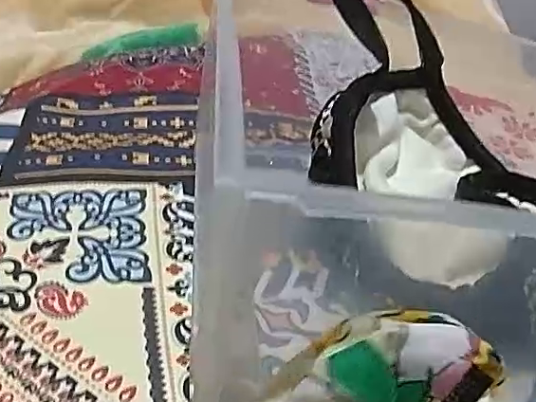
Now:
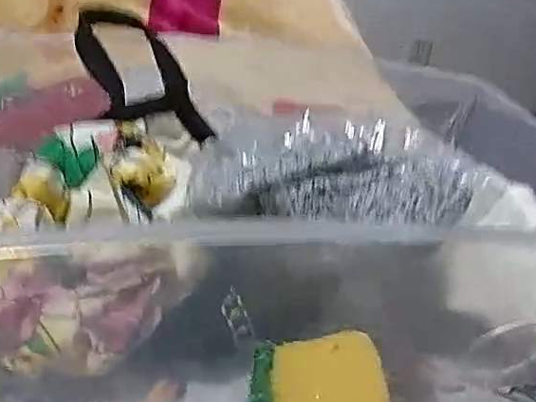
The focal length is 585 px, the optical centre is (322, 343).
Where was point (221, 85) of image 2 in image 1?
[466, 71]
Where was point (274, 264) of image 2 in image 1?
out of view
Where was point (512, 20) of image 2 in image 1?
out of view
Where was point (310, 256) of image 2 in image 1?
out of view
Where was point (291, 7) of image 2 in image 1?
out of view
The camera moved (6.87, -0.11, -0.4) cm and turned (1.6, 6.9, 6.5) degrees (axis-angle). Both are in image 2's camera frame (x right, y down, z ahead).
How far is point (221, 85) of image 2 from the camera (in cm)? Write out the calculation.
In image 1: (466, 71)
Lens distortion: too large to triangulate
Depth by eye ≈ 24.9 cm
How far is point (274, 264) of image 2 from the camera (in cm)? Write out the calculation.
In image 1: out of view, so can't triangulate
Depth by eye ≈ 13.3 cm
